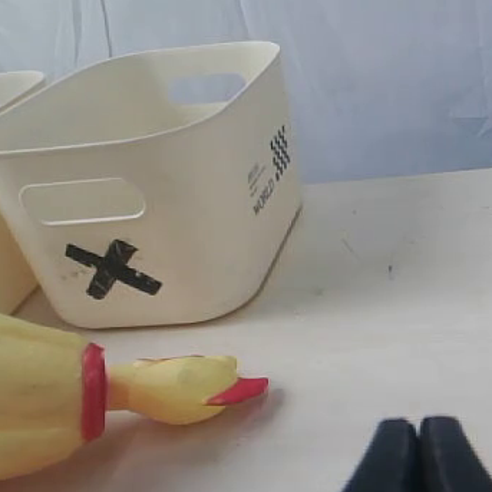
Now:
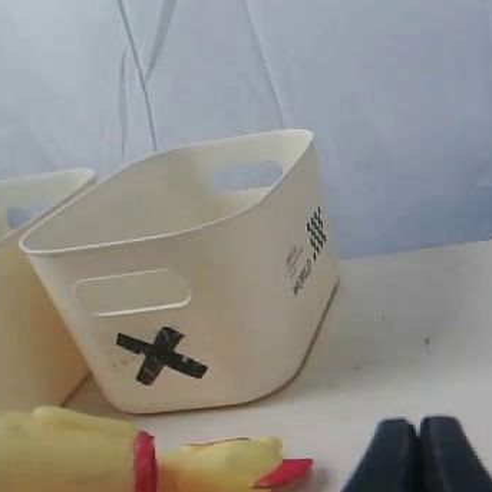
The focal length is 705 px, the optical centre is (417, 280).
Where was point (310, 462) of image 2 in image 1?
[266, 382]
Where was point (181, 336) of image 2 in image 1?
[134, 250]
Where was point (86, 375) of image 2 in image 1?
[35, 286]
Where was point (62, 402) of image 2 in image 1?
[10, 312]
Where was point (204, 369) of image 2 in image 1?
[158, 285]
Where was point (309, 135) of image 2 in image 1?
[274, 48]
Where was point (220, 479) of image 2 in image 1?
[172, 395]
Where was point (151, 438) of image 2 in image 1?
[100, 350]
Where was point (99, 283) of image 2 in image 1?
[47, 189]
